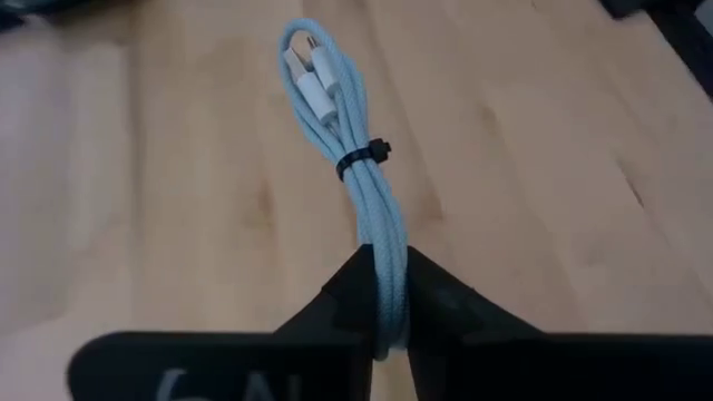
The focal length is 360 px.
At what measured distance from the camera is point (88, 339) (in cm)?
20.0

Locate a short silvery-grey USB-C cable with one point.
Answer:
(334,124)

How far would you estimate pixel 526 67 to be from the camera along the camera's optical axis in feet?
0.677

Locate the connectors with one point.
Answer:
(318, 100)

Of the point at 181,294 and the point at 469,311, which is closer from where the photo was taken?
the point at 469,311

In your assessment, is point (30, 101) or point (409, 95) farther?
point (30, 101)

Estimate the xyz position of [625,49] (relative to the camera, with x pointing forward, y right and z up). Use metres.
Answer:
(0.199, 0.148, 0.086)

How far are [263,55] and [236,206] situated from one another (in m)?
0.109

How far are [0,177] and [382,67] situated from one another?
0.913ft

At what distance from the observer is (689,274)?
15.8cm

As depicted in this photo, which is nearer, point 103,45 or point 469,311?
point 469,311

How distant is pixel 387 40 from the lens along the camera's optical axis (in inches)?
9.08

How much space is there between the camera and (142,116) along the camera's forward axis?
24.8cm

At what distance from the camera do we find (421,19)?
231 mm

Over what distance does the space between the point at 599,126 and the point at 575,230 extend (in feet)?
0.195

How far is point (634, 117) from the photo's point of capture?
185mm

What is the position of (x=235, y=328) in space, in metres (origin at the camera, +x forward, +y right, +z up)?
(0.187, -0.064, -0.065)

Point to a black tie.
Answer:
[362, 156]

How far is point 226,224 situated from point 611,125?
0.216 meters

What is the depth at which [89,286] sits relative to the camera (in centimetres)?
21.1
